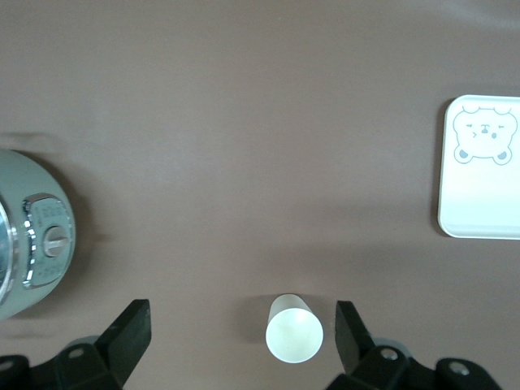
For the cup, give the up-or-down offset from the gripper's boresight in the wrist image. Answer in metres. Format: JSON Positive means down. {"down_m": 0.134}
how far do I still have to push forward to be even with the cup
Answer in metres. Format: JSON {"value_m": 0.239}
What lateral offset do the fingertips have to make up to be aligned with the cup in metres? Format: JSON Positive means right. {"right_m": 0.053}
